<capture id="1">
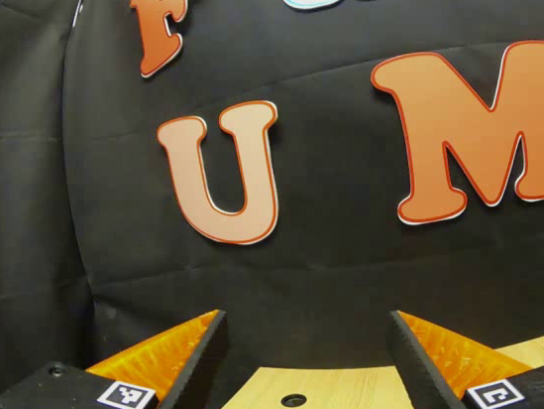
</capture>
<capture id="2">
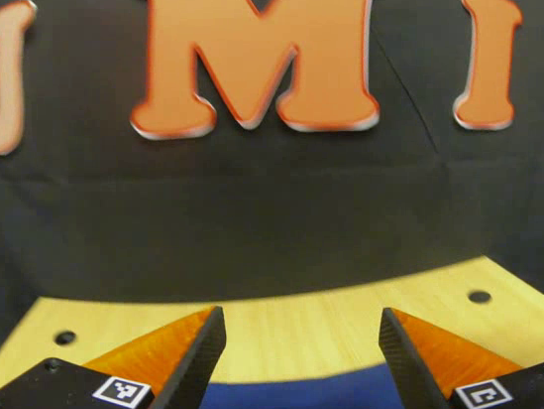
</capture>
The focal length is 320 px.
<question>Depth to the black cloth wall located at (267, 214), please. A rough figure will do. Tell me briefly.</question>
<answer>About 574 mm.</answer>
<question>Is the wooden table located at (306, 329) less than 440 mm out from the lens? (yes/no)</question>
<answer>No</answer>
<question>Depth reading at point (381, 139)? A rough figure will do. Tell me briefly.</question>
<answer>Close to 516 mm.</answer>
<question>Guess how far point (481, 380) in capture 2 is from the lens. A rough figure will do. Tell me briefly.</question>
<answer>73 mm from the camera.</answer>
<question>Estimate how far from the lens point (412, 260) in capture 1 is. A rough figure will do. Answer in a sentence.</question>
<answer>I'd say 544 mm.</answer>
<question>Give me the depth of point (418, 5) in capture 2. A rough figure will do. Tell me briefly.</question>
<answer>385 mm, roughly.</answer>
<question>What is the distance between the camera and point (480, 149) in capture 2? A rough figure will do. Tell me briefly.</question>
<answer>Roughly 543 mm.</answer>
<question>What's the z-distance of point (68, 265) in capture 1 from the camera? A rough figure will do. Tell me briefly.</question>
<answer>Depth: 694 mm.</answer>
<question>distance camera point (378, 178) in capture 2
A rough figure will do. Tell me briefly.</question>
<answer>Maybe 562 mm.</answer>
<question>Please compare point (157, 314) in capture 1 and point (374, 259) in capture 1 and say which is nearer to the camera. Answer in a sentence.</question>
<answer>Point (374, 259) in capture 1 is nearer the lens.</answer>
